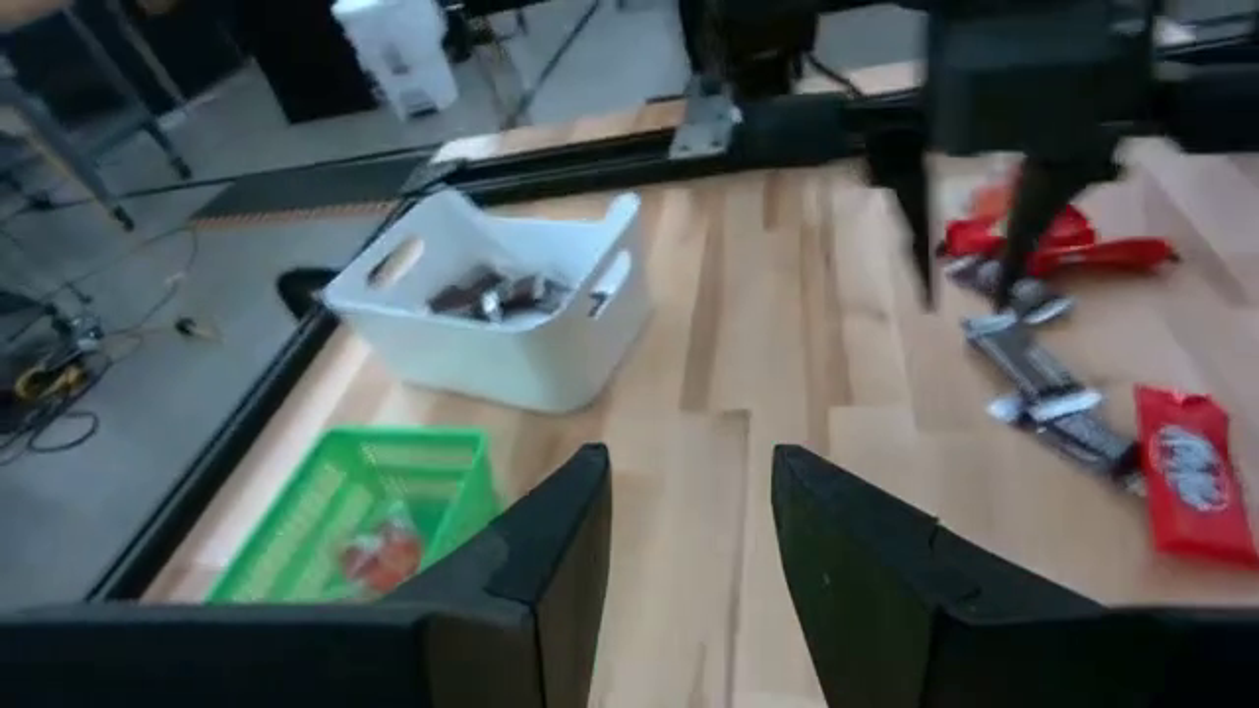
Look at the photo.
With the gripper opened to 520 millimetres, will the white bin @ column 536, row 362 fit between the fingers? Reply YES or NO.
YES
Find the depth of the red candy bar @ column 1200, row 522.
Seen from the camera, the red candy bar @ column 1200, row 522 lies at a depth of 253 millimetres.
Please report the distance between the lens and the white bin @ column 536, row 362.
The camera is separated from the white bin @ column 536, row 362 by 366 millimetres.
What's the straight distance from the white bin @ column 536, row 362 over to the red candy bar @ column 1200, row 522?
A straight line from the white bin @ column 536, row 362 to the red candy bar @ column 1200, row 522 would be 312 millimetres long.
